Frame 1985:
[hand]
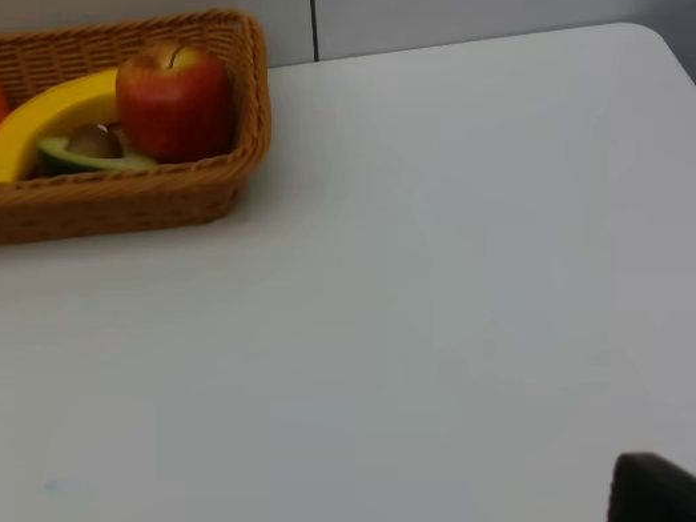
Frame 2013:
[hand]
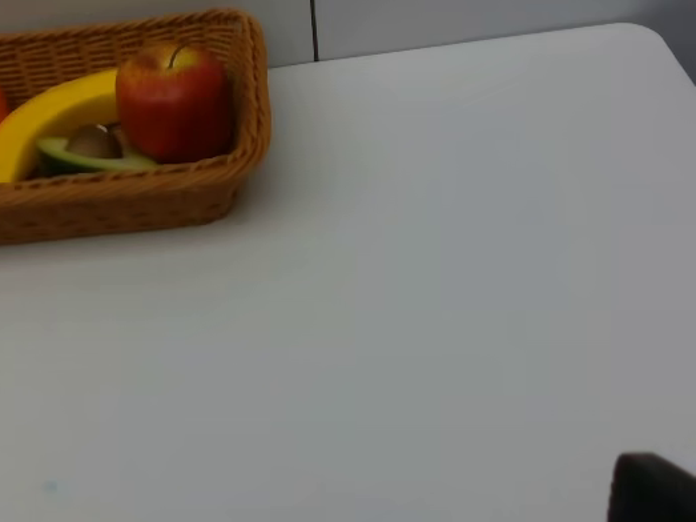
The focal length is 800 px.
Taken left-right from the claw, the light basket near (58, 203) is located 13.1 cm to the left.
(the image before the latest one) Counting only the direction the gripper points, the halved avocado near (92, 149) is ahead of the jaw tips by 41.8 cm.
